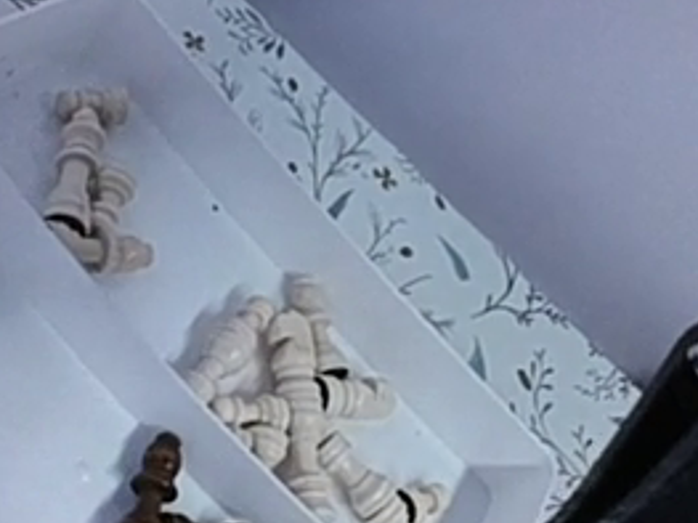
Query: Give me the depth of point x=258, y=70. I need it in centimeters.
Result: In this image, the depth of point x=258, y=70 is roughly 42.5 cm.
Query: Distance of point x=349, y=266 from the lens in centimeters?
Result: The estimated depth of point x=349, y=266 from the camera is 35.4 cm.
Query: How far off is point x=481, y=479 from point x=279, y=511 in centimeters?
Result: The Euclidean distance from point x=279, y=511 to point x=481, y=479 measures 11.3 cm.
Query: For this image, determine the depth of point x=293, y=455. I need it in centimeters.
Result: The depth at point x=293, y=455 is 30.9 cm.
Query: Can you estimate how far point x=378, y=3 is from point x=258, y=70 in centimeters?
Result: distance from point x=258, y=70 to point x=378, y=3 is roughly 9.1 cm
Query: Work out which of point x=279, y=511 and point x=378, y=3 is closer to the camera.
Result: The nearer to the camera, of point x=279, y=511 and point x=378, y=3, is point x=279, y=511.
